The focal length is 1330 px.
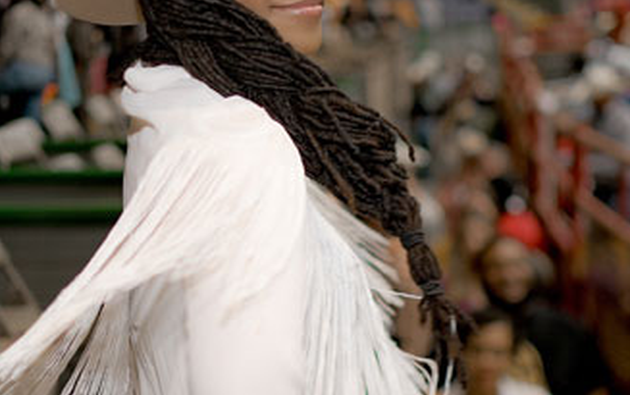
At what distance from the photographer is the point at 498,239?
4.57m

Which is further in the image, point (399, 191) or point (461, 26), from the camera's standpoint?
point (461, 26)

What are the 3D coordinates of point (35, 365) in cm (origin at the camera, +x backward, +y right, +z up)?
(-162, -34, -21)

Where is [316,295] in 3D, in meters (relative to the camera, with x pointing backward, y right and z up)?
(-1.43, 0.00, -0.11)

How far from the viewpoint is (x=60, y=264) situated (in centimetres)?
550

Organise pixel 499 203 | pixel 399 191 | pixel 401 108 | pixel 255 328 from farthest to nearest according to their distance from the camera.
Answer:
1. pixel 401 108
2. pixel 499 203
3. pixel 399 191
4. pixel 255 328

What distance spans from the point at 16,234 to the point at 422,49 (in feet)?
48.9

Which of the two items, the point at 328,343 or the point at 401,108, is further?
the point at 401,108

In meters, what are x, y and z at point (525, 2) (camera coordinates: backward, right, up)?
(-32.22, 4.97, 4.61)

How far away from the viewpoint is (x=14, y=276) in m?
5.32

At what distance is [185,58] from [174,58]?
38 millimetres

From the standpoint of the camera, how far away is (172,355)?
4.47 feet

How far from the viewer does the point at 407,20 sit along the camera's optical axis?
2265cm

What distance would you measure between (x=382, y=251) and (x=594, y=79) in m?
9.18

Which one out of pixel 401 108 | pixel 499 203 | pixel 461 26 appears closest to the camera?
pixel 499 203

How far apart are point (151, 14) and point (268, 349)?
46cm

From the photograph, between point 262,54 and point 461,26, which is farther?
point 461,26

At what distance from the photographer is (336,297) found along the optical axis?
1456 millimetres

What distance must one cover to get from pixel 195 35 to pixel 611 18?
17.3m

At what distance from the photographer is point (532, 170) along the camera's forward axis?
10031 millimetres

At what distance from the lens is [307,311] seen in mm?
1421

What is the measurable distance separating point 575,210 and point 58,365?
621 cm

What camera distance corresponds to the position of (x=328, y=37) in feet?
52.2
